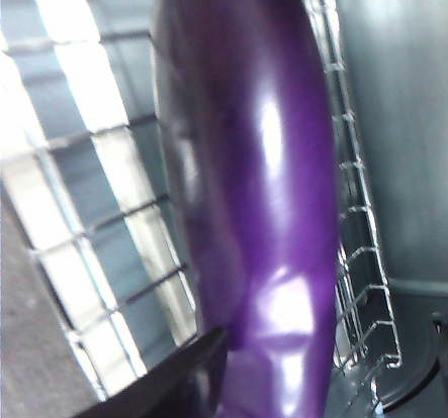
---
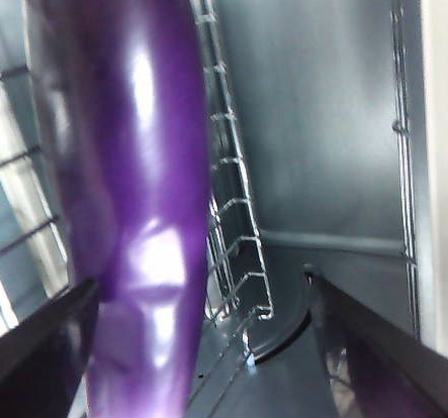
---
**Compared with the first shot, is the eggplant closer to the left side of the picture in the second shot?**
Yes

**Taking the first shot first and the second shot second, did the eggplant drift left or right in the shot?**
Left

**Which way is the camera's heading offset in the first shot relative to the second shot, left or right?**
Left

